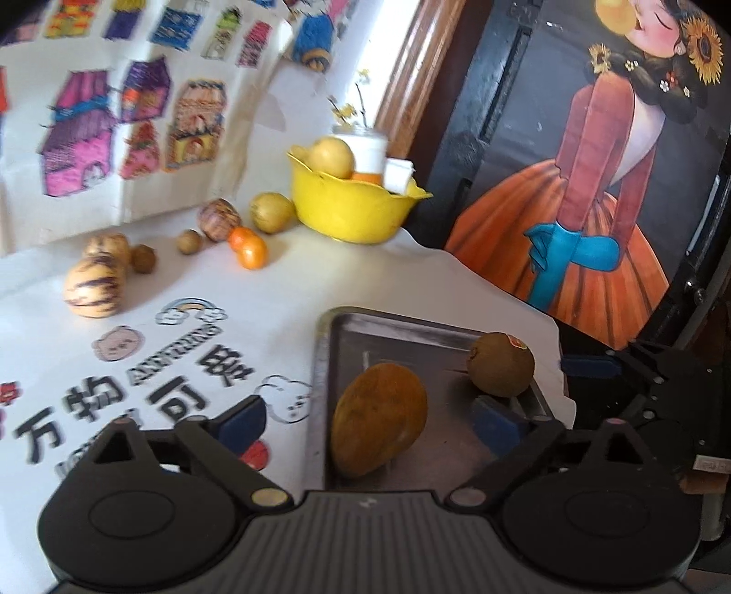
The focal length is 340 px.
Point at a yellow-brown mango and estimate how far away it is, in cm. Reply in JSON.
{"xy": [378, 418], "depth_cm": 17.5}
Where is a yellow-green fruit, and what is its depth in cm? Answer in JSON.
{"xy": [272, 212], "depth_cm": 40.0}
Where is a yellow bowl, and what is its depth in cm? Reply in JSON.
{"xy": [352, 208], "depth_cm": 41.0}
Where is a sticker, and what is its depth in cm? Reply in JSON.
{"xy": [517, 342], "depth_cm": 26.8}
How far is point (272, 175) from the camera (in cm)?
46.5
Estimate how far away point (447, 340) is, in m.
0.33
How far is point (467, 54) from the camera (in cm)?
55.4
